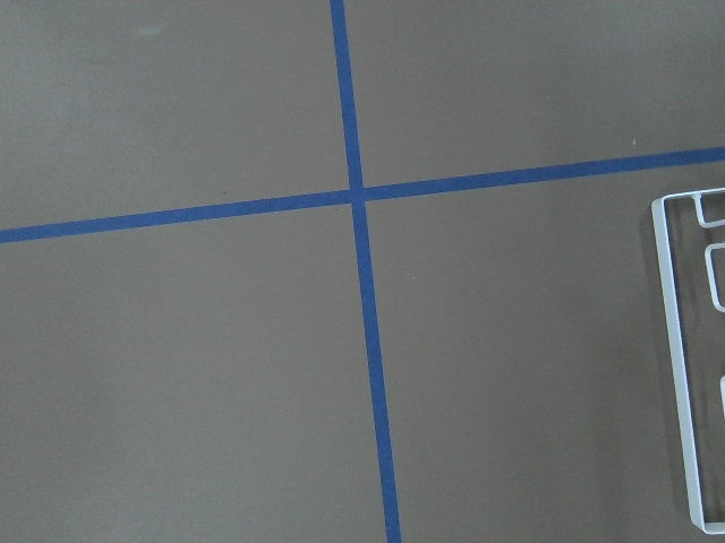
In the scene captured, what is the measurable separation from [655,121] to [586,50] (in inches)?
2.80

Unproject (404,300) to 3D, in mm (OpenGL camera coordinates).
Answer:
(31, -19, -380)

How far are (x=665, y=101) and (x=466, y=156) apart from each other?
0.481 ft

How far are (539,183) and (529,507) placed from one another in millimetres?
229

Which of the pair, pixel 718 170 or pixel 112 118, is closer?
pixel 718 170

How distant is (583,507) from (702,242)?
0.203 metres

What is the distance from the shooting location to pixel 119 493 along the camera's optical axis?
15.24 inches

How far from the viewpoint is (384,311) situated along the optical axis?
38.0 cm

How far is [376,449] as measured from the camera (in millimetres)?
377

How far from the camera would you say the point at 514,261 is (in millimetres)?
376

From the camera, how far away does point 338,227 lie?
0.385 m

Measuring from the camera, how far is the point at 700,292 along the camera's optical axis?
366 mm

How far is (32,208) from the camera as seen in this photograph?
400mm

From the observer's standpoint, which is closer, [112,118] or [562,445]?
[562,445]

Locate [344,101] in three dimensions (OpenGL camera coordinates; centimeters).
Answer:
(-1.3, 12.8, -38.9)

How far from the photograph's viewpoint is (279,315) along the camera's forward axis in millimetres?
385

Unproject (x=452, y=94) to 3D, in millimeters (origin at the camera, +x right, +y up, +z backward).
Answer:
(66, 131, -384)

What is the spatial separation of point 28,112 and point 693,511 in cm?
56.3

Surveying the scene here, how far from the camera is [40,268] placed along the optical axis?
398mm

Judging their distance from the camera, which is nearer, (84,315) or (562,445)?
(562,445)

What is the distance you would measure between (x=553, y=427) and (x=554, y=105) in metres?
0.230
